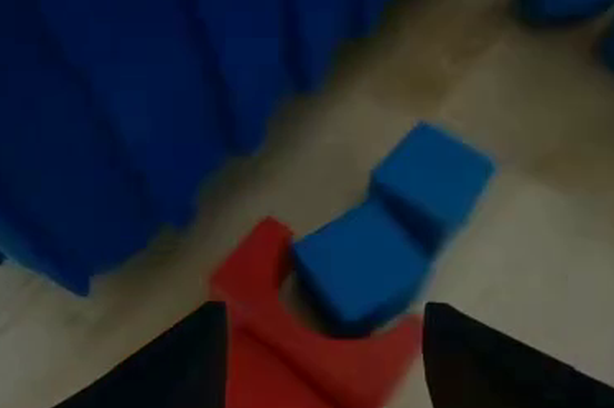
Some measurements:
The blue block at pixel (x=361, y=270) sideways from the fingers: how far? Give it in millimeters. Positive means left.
-12
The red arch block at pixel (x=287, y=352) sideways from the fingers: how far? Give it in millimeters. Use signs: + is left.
9
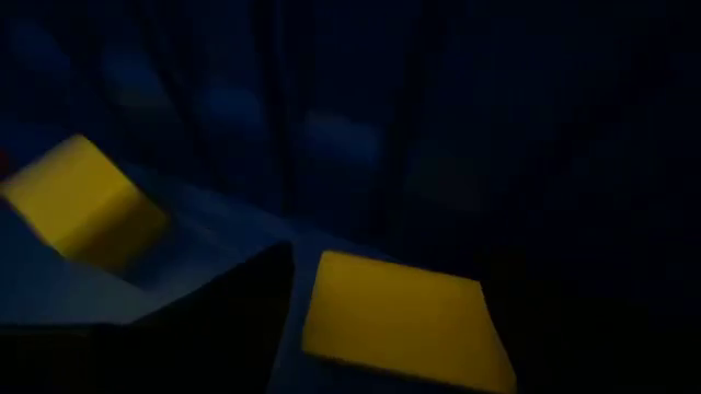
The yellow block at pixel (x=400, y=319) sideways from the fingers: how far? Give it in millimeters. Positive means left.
-3
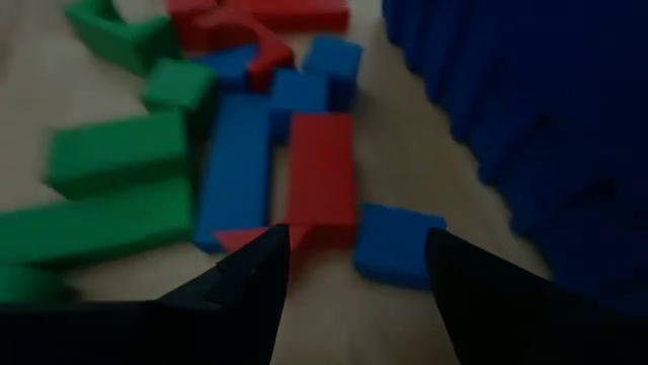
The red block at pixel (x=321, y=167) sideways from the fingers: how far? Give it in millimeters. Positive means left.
13
